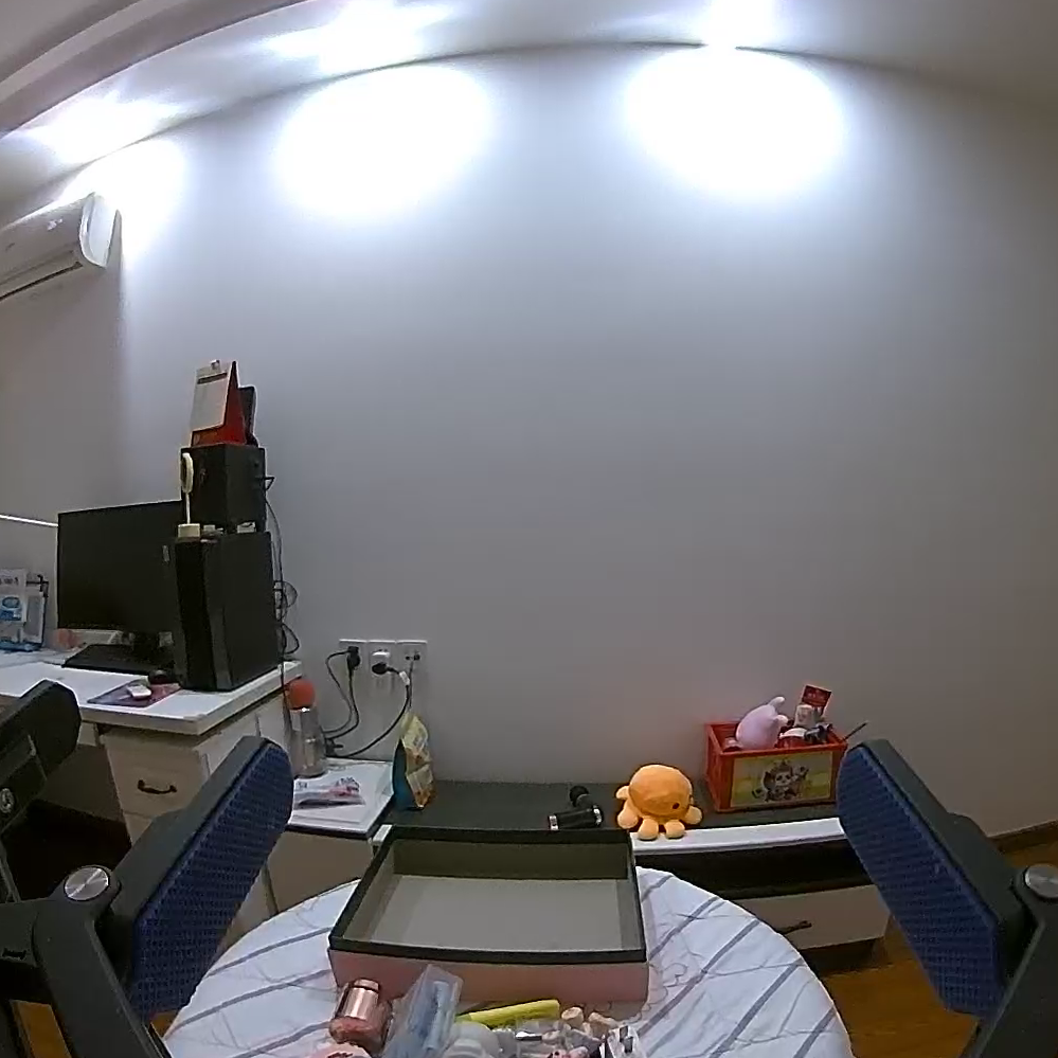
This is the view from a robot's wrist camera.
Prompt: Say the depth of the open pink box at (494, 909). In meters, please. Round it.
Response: Estimated at 0.62m.

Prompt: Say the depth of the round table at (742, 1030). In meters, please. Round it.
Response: Estimated at 0.41m.

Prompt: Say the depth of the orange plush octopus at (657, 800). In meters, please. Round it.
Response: Estimated at 1.36m.

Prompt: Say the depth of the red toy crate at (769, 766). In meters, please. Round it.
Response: Estimated at 1.42m.

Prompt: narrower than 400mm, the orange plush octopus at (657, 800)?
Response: yep

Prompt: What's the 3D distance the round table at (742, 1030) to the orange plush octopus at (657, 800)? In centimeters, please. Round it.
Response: Somewhere around 97cm.

